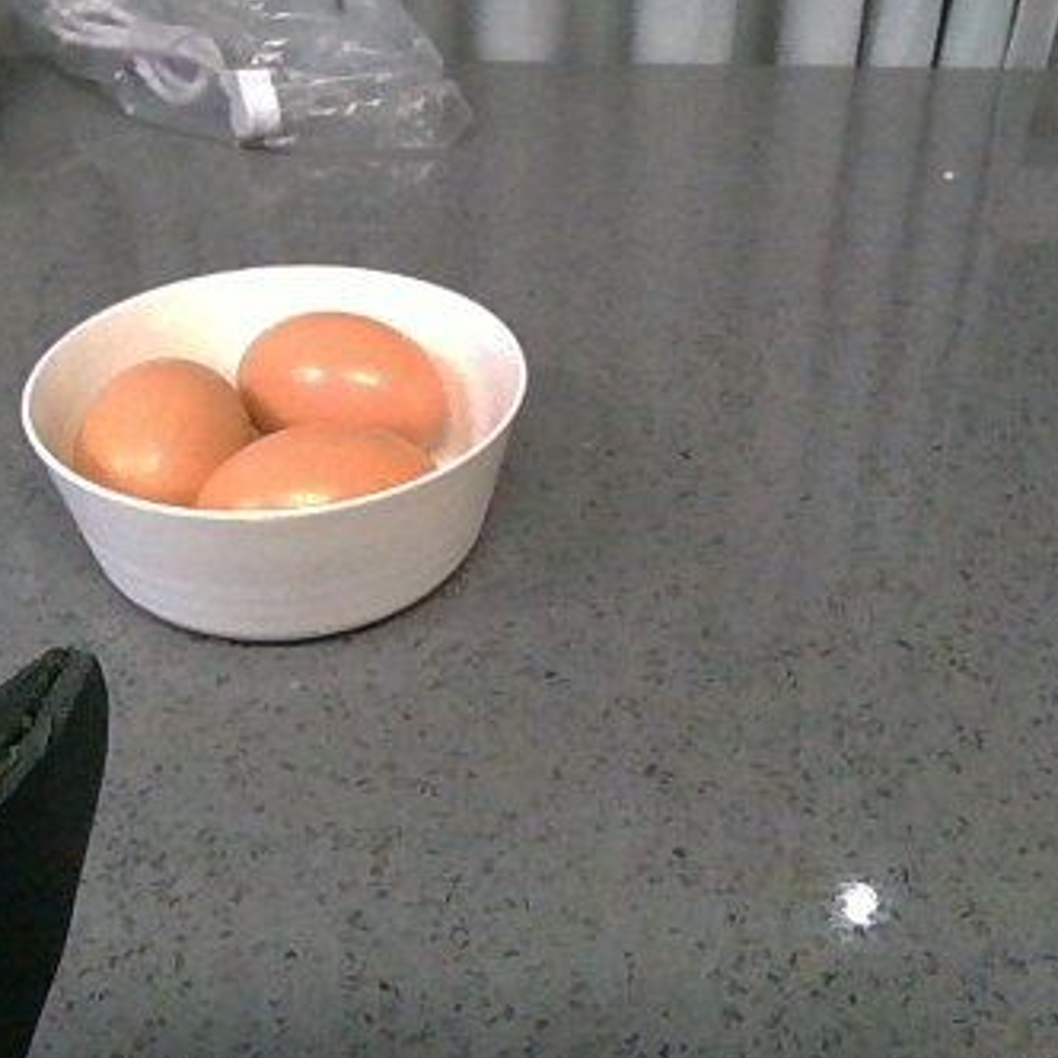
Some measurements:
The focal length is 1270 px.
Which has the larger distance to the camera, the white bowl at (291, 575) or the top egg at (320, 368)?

It's the top egg.

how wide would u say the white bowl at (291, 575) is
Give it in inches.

4.2 in or so.

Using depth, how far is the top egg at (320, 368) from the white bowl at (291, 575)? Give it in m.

0.073 m

